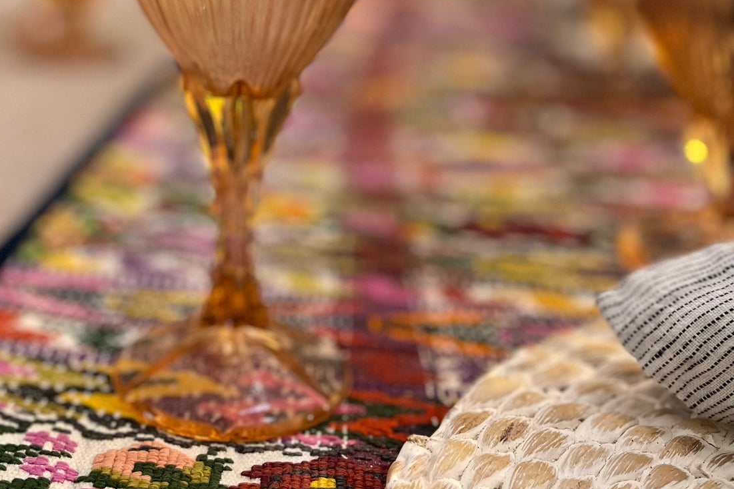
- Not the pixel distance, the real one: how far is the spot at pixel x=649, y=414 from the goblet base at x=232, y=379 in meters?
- About 0.113 m apart.
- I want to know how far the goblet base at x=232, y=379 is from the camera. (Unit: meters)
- Depth: 0.499 m.
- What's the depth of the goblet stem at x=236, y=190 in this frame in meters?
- Close to 0.524 m.
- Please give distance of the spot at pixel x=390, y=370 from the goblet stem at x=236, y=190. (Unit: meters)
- It's about 0.067 m.
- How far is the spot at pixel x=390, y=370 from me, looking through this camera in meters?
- It's 0.518 m away.
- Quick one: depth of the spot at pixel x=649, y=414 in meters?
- Approximately 0.453 m.
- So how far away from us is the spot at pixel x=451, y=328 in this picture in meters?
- 0.551 m, roughly.
